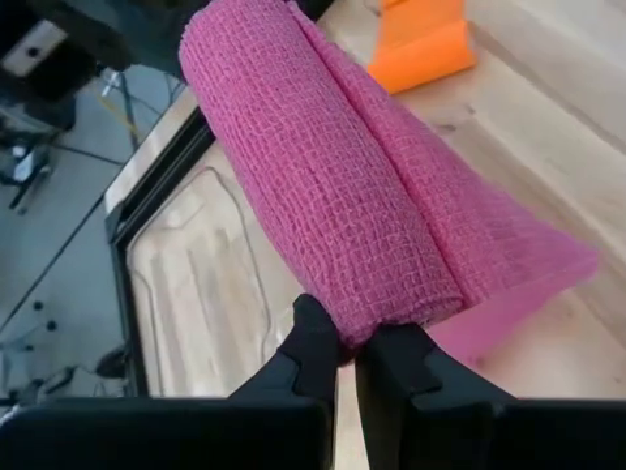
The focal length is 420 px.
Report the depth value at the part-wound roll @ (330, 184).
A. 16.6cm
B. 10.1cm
B.
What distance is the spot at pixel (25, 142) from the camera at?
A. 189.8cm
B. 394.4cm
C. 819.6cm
B.
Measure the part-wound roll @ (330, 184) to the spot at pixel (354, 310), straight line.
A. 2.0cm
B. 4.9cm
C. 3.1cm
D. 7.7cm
C.
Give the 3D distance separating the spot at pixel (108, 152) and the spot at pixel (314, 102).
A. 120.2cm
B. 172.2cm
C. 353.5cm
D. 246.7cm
C.
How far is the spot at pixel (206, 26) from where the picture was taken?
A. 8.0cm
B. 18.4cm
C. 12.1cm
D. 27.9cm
C.
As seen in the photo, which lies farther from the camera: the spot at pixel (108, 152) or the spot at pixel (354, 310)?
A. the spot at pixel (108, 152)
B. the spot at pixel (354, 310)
A.
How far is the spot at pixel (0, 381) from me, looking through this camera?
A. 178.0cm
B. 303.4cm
B.
